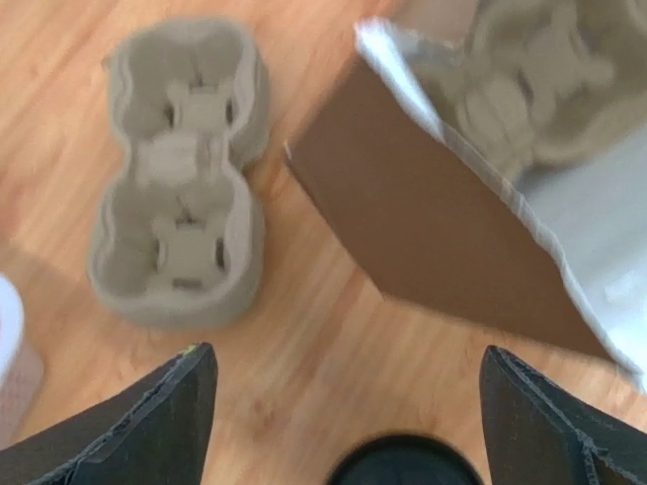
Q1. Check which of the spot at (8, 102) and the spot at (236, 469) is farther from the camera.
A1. the spot at (8, 102)

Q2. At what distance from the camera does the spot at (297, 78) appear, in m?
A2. 0.529 meters

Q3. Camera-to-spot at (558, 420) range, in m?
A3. 0.095 meters

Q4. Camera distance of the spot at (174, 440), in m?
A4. 0.114 meters

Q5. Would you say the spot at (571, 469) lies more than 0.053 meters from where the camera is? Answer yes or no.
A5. yes

